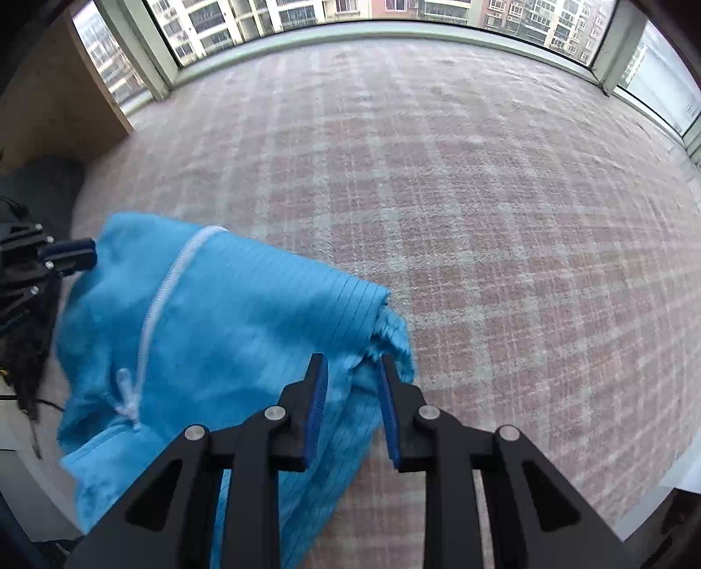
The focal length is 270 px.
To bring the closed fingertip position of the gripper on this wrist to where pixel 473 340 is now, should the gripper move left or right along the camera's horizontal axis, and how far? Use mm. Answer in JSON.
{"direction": "right", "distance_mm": 77}

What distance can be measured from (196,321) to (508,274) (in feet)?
0.664

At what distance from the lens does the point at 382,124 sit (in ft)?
0.688

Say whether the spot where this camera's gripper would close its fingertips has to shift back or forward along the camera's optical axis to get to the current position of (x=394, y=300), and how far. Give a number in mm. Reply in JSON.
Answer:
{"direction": "forward", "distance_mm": 38}

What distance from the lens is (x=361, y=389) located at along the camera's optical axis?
135 mm

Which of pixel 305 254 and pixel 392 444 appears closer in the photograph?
pixel 392 444

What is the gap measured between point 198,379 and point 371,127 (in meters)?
0.238

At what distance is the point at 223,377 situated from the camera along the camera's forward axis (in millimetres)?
132

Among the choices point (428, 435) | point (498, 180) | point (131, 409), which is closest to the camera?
point (428, 435)

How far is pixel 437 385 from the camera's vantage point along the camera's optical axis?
151 mm

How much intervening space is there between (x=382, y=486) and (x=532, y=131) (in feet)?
1.122

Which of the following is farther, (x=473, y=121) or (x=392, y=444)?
(x=473, y=121)

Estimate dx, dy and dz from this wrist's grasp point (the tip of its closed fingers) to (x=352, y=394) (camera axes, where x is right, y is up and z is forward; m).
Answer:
(0.000, -0.017, 0.005)

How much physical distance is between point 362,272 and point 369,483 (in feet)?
0.453

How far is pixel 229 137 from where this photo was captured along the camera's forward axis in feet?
0.749

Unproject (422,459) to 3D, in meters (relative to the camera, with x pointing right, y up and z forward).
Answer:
(0.021, -0.048, 0.064)

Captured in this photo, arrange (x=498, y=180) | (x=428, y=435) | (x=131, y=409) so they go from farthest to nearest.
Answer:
(x=498, y=180), (x=131, y=409), (x=428, y=435)

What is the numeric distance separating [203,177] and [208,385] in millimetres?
193

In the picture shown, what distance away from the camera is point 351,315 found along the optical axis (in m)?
0.135

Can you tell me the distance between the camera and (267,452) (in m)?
0.061

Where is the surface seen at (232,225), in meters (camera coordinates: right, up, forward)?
(-0.093, 0.052, 0.195)

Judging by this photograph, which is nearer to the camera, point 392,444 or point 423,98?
point 392,444

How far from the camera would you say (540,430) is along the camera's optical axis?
132 mm

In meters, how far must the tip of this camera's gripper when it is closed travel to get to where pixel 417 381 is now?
0.049

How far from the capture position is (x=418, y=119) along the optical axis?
0.683 feet

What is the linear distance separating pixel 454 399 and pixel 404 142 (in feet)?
0.660

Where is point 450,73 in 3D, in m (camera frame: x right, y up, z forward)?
(0.122, 0.264, 0.230)
